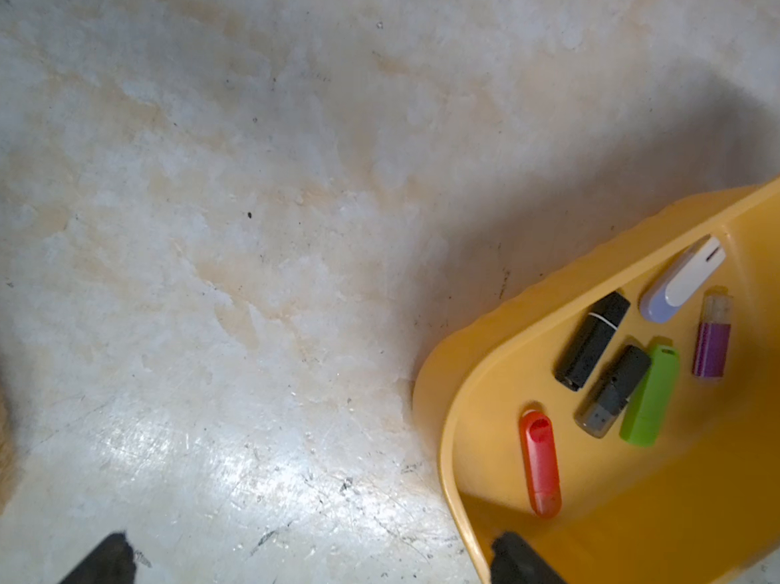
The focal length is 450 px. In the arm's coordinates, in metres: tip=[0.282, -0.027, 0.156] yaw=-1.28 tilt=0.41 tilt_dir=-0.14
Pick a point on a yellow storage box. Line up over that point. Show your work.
Yellow storage box: pixel (777, 436)
Spot straight below the gripper: (276, 375)
Offset right in the picture ≈ 0.276 m
Offset up in the picture ≈ -0.038 m
Picture right, in the arm's axes = (cos(yaw), sin(yaw)) = (cos(-1.28), sin(-1.28)) = (0.287, -0.958)
Picture up, in the arm's axes = (-sin(yaw), cos(yaw)) = (0.958, 0.287)
Move = offset right · picture right + offset up · picture up = 0.276 · (0.287, -0.958) + (-0.038) · (0.958, 0.287) = (0.043, -0.275) m
Goal = tip + move = (0.282, -0.027) + (0.043, -0.275) = (0.325, -0.302) m
Distance to move = √(0.043² + (-0.275)²) = 0.278 m
Lined up before the move (within 0.02 m)? 0.278 ≥ 0.02, so no
